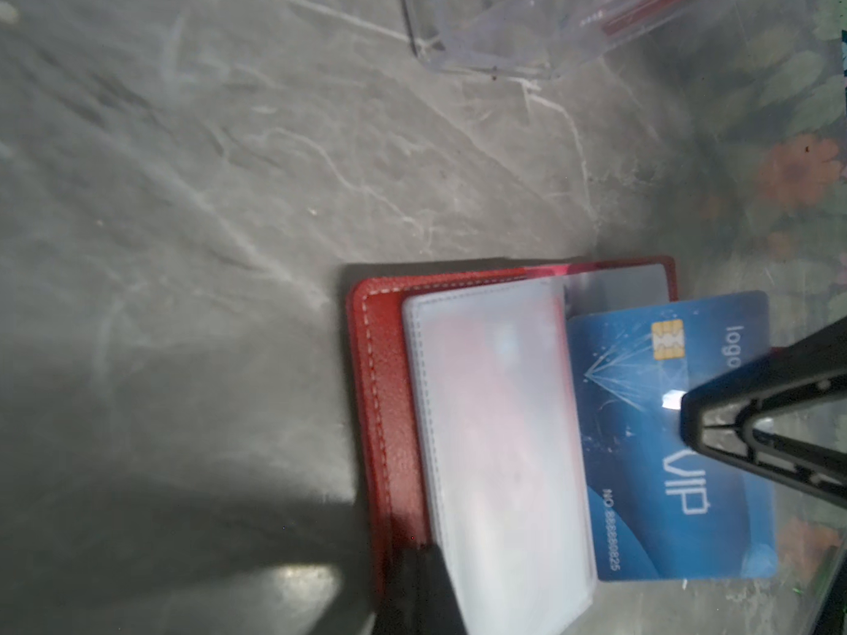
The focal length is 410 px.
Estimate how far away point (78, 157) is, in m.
0.071
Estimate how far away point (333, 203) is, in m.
0.097
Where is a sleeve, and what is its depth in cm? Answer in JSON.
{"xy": [493, 446], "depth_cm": 11.1}
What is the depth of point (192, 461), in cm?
7.8
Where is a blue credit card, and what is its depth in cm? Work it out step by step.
Pixel: (666, 471)
Endpoints: (667, 304), (676, 579)
Size in the image = sqrt((676 - 667)**2 + (579 - 304)**2) = 275 px
Physical size ~ 8.1 cm
Distance = focal length * physical size / size in the image = 410 * 8.1 / 275 = 12.1 cm
